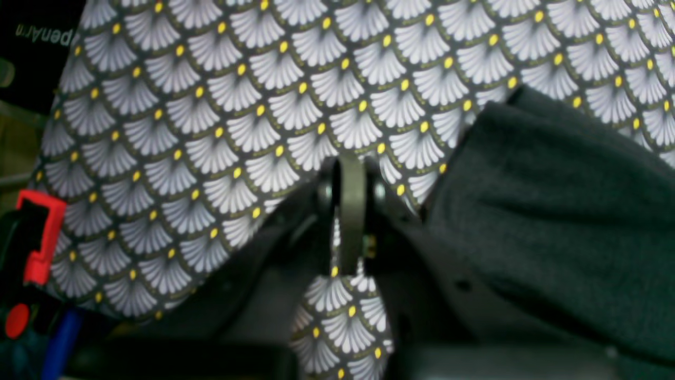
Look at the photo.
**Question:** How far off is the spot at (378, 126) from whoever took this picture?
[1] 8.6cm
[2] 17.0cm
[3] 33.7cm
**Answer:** [2]

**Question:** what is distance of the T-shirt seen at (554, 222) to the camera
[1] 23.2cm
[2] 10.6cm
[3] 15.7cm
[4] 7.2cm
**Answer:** [3]

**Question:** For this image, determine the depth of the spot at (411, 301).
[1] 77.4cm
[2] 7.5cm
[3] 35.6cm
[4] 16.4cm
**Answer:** [2]

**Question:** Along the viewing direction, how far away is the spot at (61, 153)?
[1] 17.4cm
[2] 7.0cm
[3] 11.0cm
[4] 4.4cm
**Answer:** [1]

